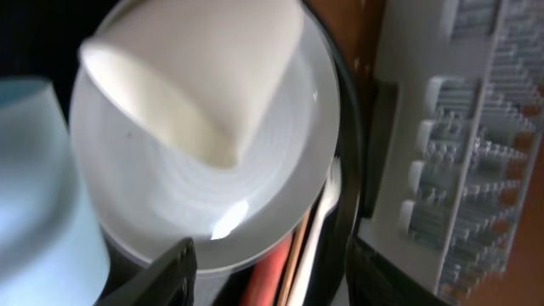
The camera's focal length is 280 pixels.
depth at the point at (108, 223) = 14 centimetres.
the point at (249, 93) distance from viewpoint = 12 centimetres.
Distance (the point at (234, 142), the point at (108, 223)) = 8 centimetres.
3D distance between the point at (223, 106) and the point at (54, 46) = 9 centimetres.
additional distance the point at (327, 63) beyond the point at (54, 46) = 9 centimetres.
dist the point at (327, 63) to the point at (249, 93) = 12 centimetres.
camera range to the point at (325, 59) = 21 centimetres.
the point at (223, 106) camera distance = 11 centimetres.
